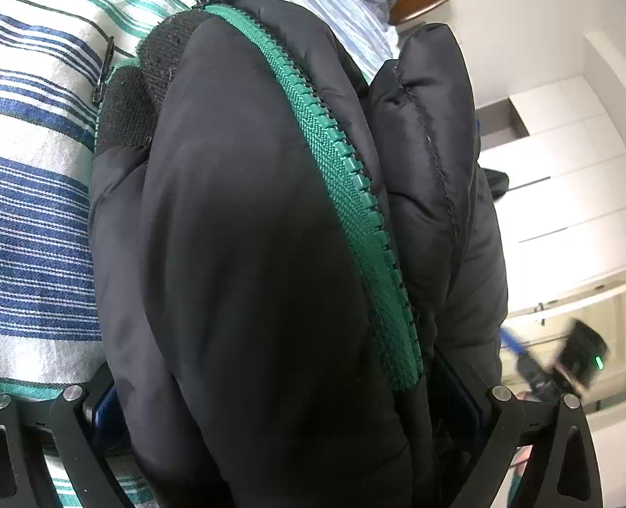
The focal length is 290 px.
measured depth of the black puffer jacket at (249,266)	57 millimeters
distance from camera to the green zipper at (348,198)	65 millimeters
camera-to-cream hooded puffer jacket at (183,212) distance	no cream hooded puffer jacket in view
